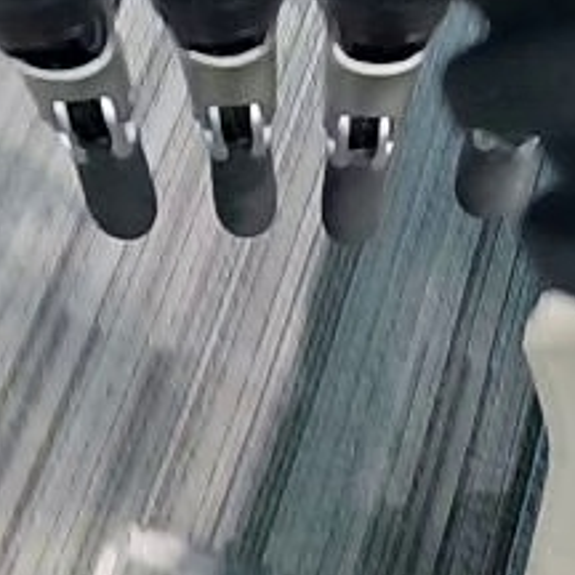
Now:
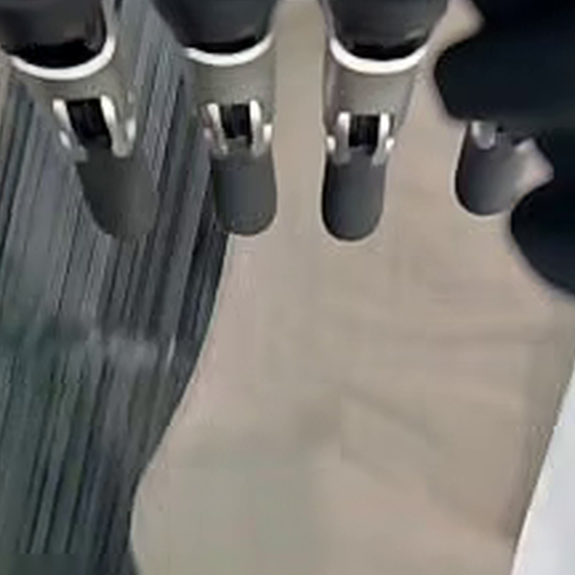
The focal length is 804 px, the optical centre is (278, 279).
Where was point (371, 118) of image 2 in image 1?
on the gripper
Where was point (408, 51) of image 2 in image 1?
on the gripper
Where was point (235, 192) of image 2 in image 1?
on the gripper
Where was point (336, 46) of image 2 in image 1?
on the gripper
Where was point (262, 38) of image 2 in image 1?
on the gripper
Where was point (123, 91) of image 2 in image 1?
on the gripper
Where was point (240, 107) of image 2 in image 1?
on the gripper
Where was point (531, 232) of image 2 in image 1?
on the gripper
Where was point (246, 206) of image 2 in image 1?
on the gripper
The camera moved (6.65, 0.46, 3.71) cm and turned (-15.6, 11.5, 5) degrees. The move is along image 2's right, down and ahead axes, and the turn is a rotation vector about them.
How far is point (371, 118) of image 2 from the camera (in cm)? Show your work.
Same point in image 1: it moves with the camera, so can't triangulate
Depth by eye ~ 14.3 cm
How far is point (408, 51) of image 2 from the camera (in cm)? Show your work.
Same point in image 1: it moves with the camera, so can't triangulate
Depth by eye ~ 12.6 cm
